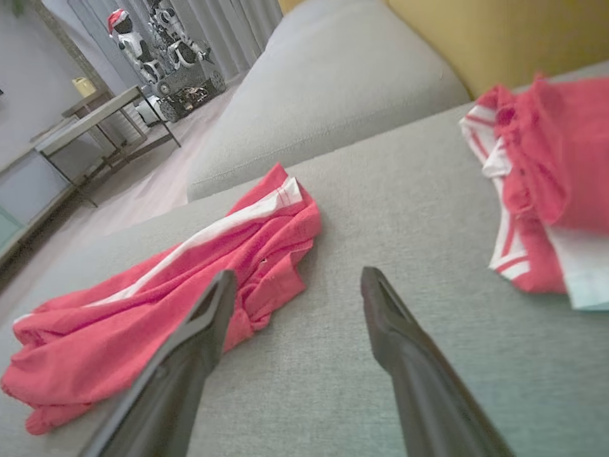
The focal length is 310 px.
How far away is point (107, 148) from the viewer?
2710 millimetres

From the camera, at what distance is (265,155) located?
22.86 inches

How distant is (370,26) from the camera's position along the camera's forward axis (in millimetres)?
864

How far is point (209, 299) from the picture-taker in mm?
92

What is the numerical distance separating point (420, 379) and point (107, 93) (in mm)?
3652

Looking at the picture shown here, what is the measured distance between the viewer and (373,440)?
0.14 metres

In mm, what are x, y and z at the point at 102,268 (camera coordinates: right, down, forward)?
(-271, 54, 405)

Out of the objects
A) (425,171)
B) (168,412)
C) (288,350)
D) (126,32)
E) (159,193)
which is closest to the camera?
(168,412)

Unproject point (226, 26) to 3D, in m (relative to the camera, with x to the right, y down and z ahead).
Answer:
(-0.799, -2.046, 3.290)

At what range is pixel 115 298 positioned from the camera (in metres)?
0.25

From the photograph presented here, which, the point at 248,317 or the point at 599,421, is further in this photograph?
the point at 248,317

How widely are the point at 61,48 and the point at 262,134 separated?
352.9 cm

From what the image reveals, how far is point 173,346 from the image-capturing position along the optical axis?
0.07 metres

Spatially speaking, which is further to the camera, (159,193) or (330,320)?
(159,193)

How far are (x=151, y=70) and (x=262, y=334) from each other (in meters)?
3.79

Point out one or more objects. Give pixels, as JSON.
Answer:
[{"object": "wrists", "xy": [154, 304]}]

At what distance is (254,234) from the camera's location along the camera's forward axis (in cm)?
25.4

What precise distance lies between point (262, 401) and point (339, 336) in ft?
0.19
